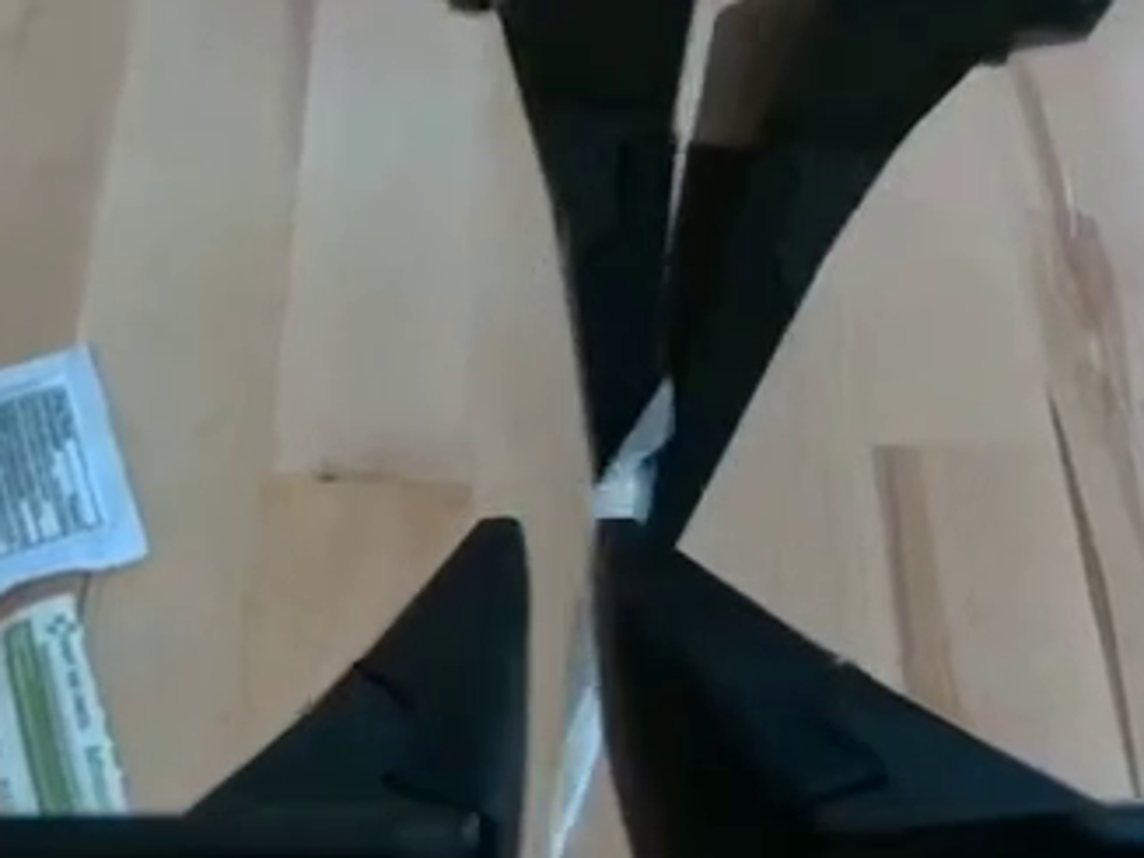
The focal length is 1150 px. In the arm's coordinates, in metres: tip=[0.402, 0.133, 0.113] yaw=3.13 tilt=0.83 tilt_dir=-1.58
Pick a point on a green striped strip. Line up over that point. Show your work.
Green striped strip: at (47, 747)
Going straight down, the gripper lands at: (534, 774)
Gap right in the picture ≈ -0.092 m
Gap up in the picture ≈ 0.003 m
Picture right, in the arm's axes = (cos(yaw), sin(yaw)) = (cos(3.13), sin(3.13)) = (-1.000, 0.012)
Picture up, in the arm's axes = (-sin(yaw), cos(yaw)) = (-0.012, -1.000)
Move = gap right × picture right + gap up × picture up = -0.092 × (-1.000, 0.012) + 0.003 × (-0.012, -1.000) = (0.092, -0.004) m
New position = tip + move = (0.402, 0.133) + (0.092, -0.004) = (0.494, 0.129) m
Length of the move = √(0.092² + (-0.004)²) = 0.092 m
Lined up before moving (within 0.02 m)? 0.092 ≥ 0.02, so no
